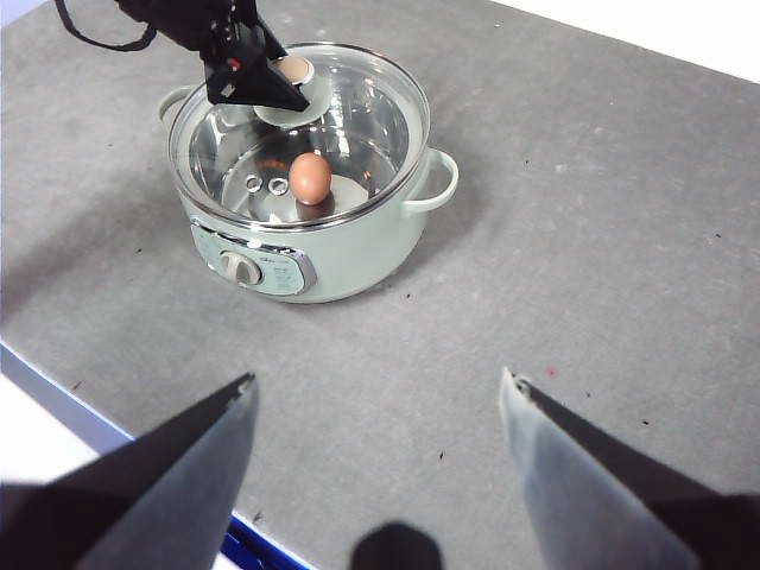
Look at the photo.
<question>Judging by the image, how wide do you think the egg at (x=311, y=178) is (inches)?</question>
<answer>1.6</answer>
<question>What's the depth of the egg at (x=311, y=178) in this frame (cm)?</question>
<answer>51.6</answer>
